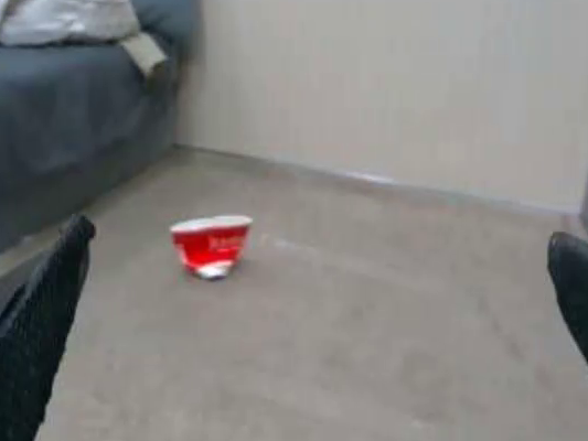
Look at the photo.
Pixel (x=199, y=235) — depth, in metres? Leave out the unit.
1.04
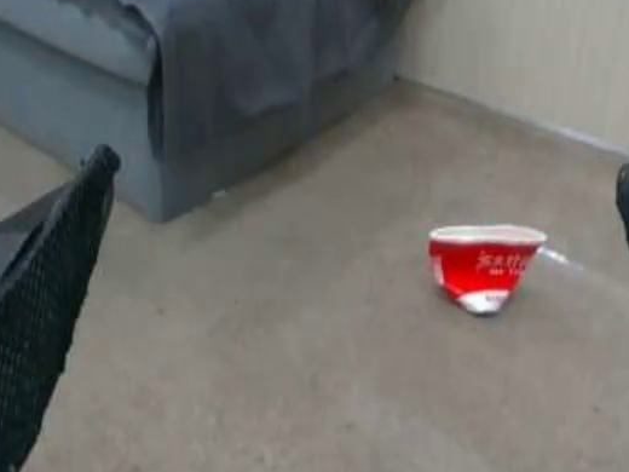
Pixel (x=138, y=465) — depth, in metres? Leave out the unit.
0.60
